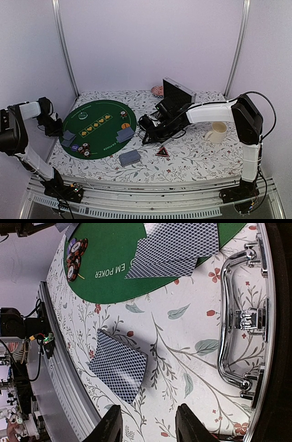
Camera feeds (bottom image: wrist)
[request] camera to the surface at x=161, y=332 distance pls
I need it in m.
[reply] Around 0.164 m.
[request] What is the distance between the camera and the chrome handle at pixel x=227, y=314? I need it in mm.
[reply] Around 114 mm.
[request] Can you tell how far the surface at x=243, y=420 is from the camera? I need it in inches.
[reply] Around 4.2 in.
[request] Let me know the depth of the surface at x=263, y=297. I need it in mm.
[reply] Around 102 mm.
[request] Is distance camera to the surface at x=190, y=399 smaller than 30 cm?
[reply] Yes.
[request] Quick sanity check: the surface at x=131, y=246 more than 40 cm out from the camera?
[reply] No.
